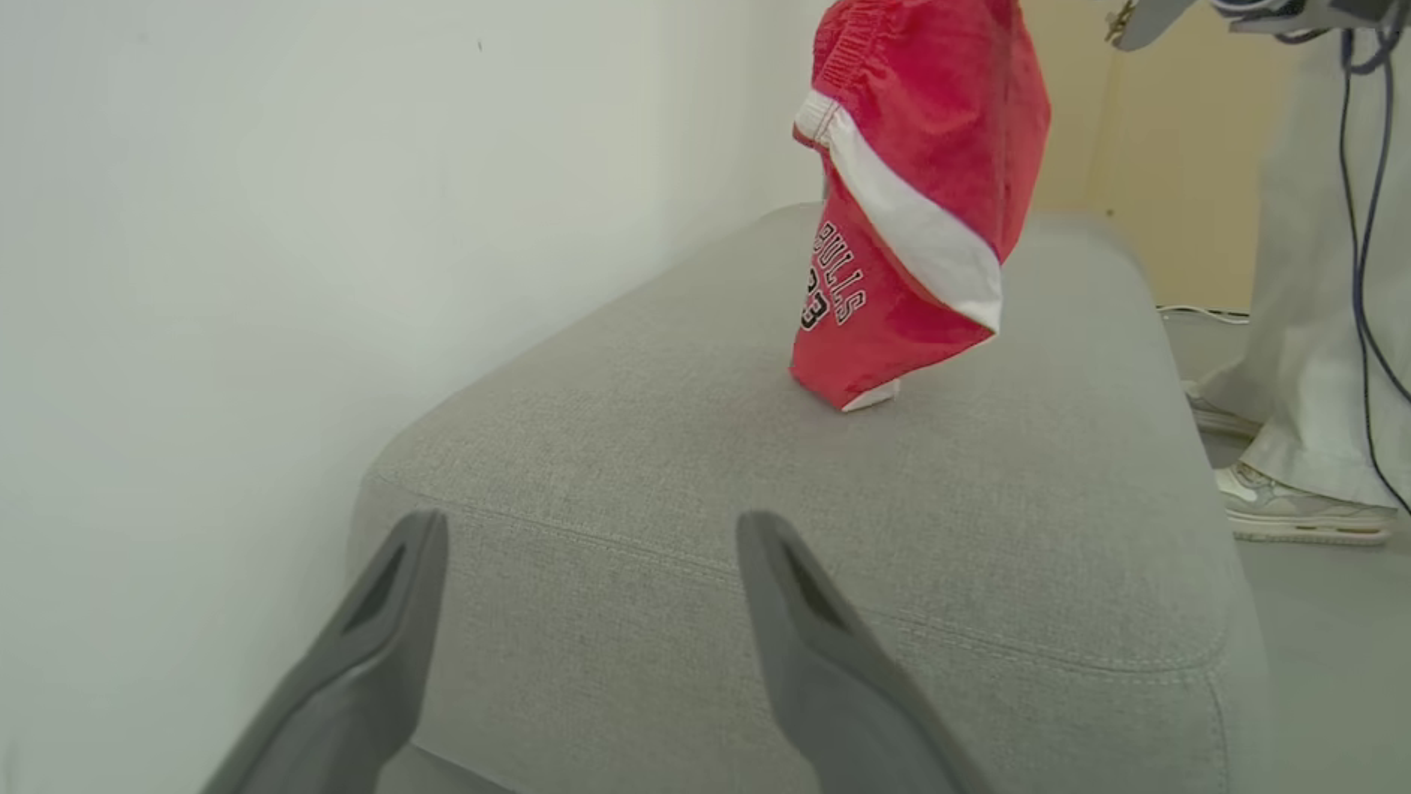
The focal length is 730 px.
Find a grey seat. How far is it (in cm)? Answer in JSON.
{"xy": [998, 501], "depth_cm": 35.9}
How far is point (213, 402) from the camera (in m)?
0.503
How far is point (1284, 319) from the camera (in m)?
0.798
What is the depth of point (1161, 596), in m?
0.312
